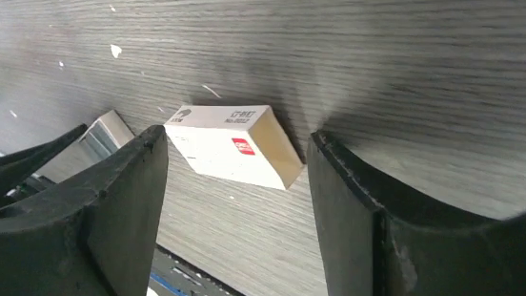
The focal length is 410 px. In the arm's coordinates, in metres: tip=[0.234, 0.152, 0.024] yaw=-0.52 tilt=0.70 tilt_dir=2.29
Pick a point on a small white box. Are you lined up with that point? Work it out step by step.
Small white box: pixel (231, 140)
Spot straight below the gripper: (236, 138)
Offset right in the picture ≈ -0.002 m
Offset up in the picture ≈ -0.002 m
Picture right, in the arm's axes = (cos(yaw), sin(yaw)) = (cos(-0.52), sin(-0.52)) = (0.868, -0.497)
Picture up, in the arm's axes = (-sin(yaw), cos(yaw)) = (0.497, 0.868)
Move = offset right * picture right + offset up * picture up = -0.002 * (0.868, -0.497) + (-0.002) * (0.497, 0.868) = (-0.003, -0.001) m
Target = tip + move = (0.234, 0.152) + (-0.003, -0.001) = (0.231, 0.151) m
Distance to move = sqrt((-0.003)^2 + (-0.001)^2) = 0.003 m
Lined up (within 0.02 m)? 0.003 < 0.02, so yes
